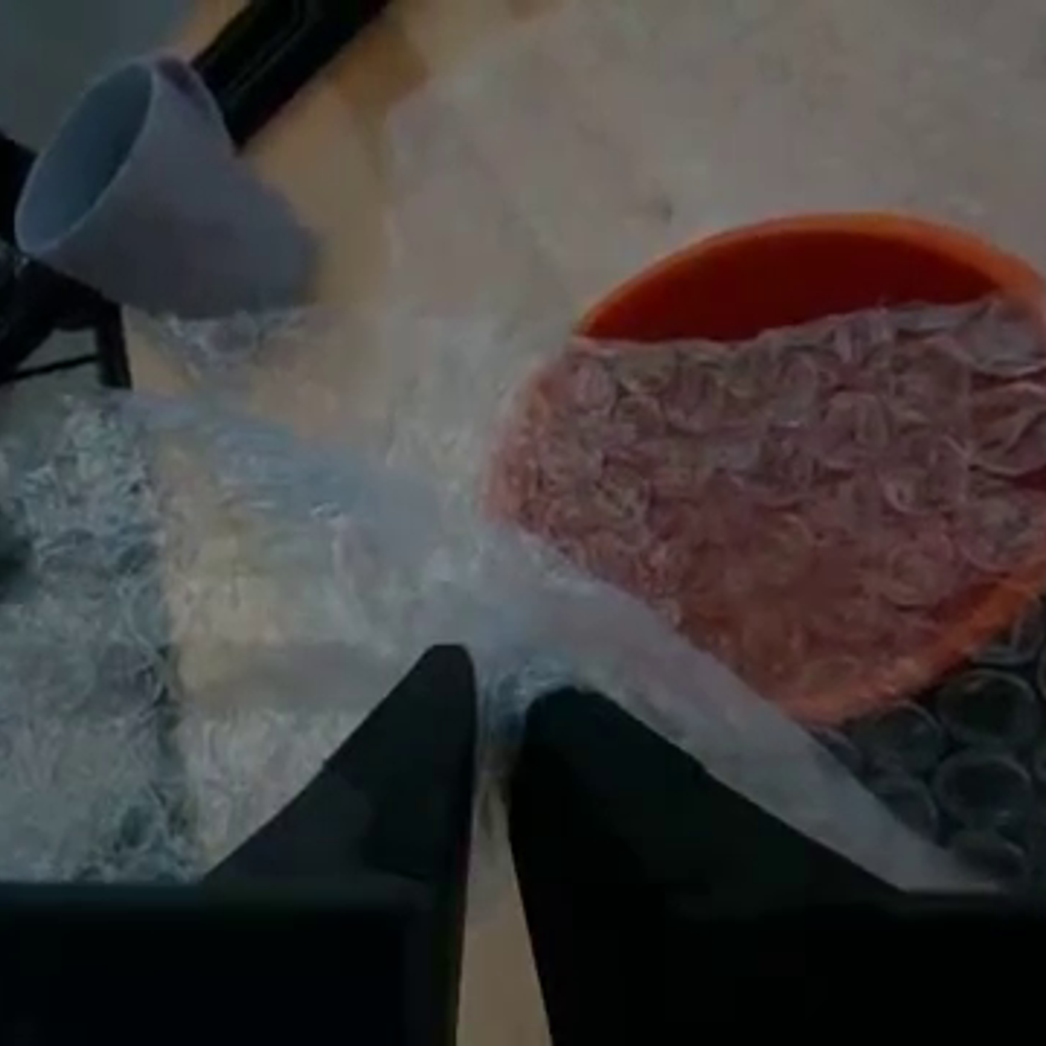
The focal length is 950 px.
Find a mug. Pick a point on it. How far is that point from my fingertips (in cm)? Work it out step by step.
Where the fingertips would meet: at (485, 688), depth ≈ 10.9 cm
Mug: at (149, 216), depth ≈ 37.7 cm
Ahead = object depth - fingertip depth = 37.7 - 10.9 = 26.8 cm
Right of the fingertips ≈ -10.9 cm
Down from the fingertips ≈ -14.3 cm
Distance = sqrt(ahead^2 + right^2 + down^2) = sqrt(26.8^2 + (-10.9)^2 + (-14.3)^2) = 32.3 cm
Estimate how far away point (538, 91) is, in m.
0.381
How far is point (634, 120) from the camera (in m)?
0.340
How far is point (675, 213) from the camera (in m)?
0.311
